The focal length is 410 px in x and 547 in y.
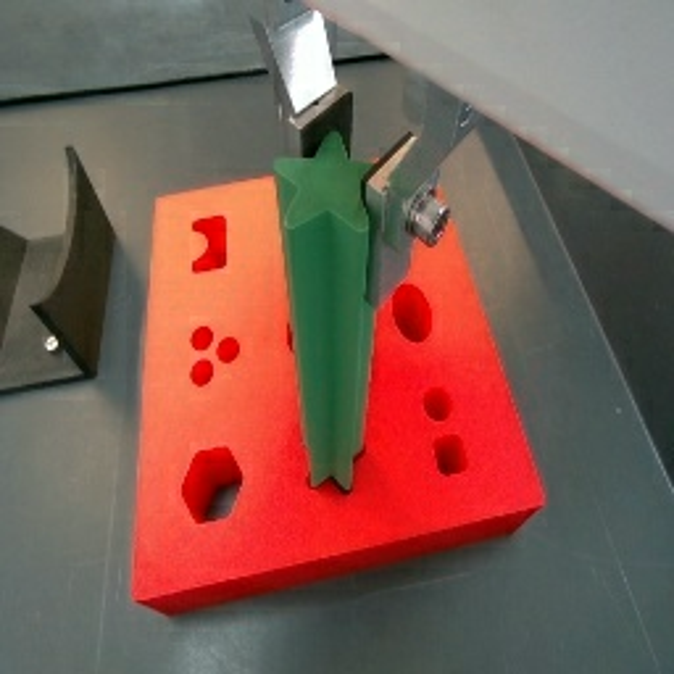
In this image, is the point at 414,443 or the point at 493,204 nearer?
the point at 414,443

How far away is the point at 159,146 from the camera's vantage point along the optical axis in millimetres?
438

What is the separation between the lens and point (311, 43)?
0.12m

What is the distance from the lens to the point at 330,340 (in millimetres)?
158

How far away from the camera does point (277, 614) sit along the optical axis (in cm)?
25.4

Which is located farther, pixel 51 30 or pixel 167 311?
pixel 51 30

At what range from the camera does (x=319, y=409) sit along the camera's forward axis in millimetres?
186

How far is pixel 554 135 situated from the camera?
0.210 ft

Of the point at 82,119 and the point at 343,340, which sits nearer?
the point at 343,340

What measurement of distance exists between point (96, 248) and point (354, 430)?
0.27 meters

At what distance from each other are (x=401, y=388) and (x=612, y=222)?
8.43 inches

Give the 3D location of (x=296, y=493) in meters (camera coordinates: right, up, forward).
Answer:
(-0.019, -0.067, 0.235)

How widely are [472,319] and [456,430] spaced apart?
0.06 m

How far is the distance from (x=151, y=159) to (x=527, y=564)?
1.431ft

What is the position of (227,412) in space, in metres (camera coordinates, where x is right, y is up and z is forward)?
(-0.063, -0.035, 0.256)

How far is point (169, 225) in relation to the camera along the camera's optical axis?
322 millimetres

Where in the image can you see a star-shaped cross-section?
(327, 343)

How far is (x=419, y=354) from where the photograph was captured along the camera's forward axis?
0.27m
